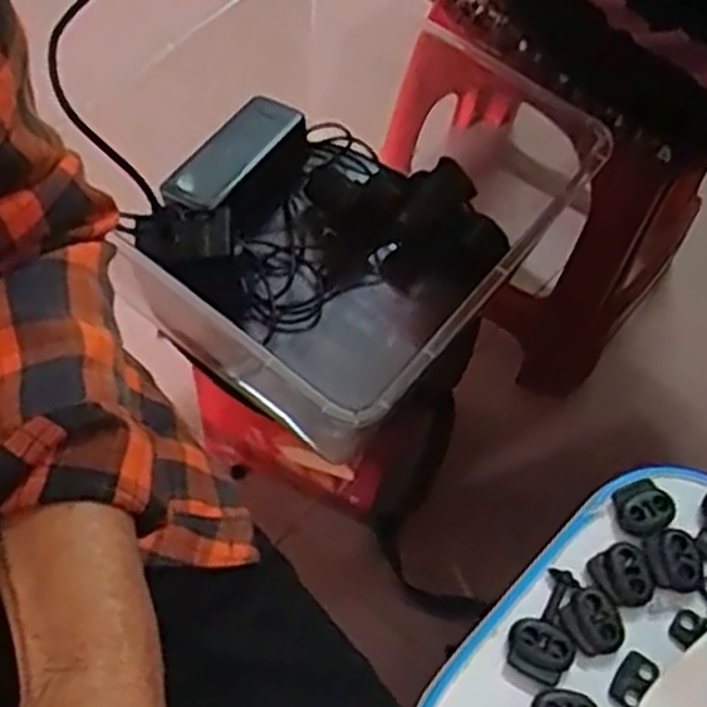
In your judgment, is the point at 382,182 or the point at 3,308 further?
the point at 382,182

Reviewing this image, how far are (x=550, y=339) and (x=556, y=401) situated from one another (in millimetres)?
121

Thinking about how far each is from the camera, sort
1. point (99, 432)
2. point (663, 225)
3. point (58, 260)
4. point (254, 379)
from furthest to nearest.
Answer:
point (663, 225) > point (254, 379) > point (58, 260) > point (99, 432)

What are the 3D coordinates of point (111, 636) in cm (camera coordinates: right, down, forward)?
(-7.1, 8.3, 26.4)

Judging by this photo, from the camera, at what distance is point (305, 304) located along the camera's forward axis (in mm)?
718

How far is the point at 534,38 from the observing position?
0.73 m

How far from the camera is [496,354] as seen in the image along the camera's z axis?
1.05 meters

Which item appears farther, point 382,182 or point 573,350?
point 573,350

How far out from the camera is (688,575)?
0.31 m

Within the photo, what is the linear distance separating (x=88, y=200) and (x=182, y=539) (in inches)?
6.18

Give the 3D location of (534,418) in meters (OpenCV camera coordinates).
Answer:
(0.227, 0.082, 1.127)

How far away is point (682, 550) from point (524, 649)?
6.9cm

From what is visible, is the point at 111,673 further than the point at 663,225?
No

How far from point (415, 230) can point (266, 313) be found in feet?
0.47

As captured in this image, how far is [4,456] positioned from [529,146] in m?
1.07

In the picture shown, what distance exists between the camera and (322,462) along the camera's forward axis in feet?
2.91

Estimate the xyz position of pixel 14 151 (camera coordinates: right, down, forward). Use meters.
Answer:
(-0.119, -0.071, 0.312)

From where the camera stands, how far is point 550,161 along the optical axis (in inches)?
48.81

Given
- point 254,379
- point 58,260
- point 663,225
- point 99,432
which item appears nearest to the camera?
point 99,432

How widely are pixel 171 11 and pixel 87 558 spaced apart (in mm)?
1503

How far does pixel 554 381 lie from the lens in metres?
1.11

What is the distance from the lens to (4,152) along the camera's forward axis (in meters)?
0.31

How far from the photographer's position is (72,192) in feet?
1.18
